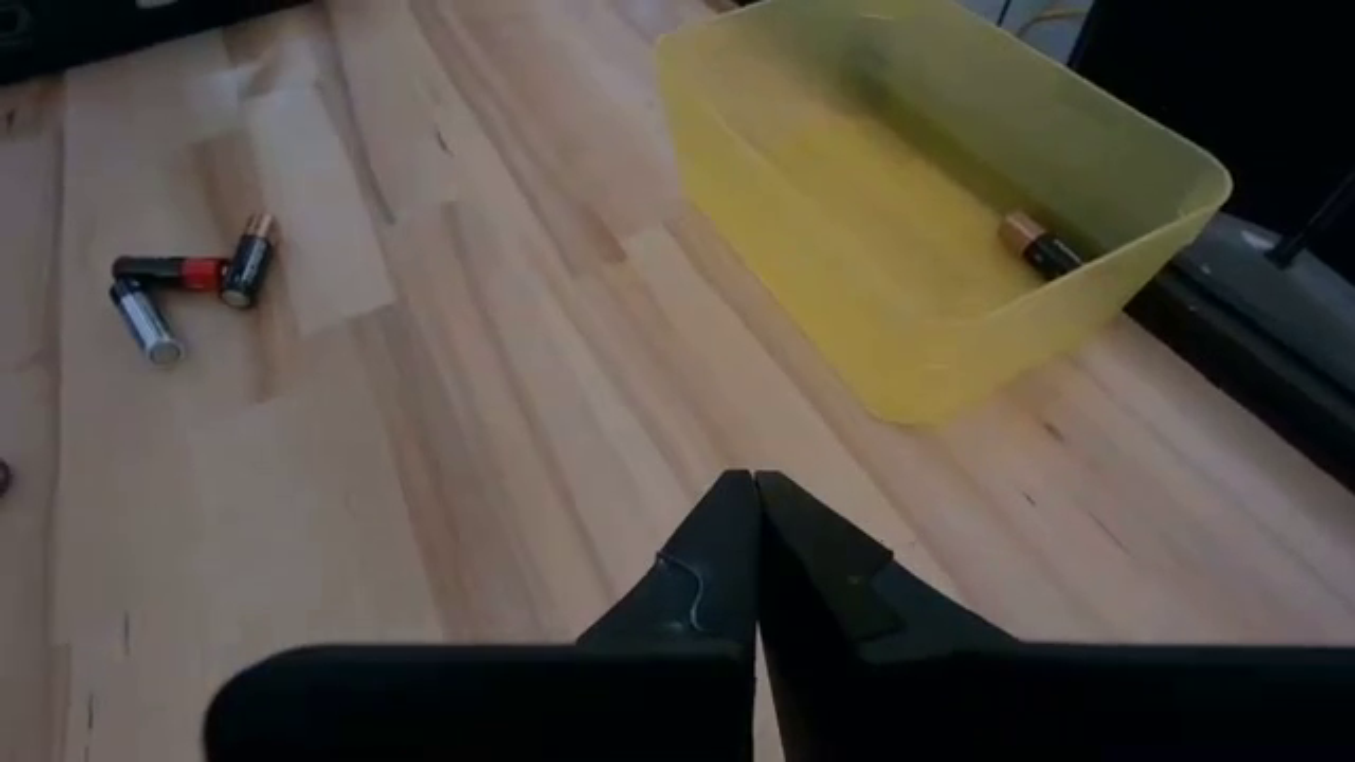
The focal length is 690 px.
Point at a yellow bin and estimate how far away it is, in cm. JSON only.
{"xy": [877, 125], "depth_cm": 33.0}
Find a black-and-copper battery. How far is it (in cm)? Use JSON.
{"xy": [246, 271], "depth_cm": 29.3}
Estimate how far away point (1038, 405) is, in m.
0.25
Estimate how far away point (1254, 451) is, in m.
0.23
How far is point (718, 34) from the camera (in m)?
0.28
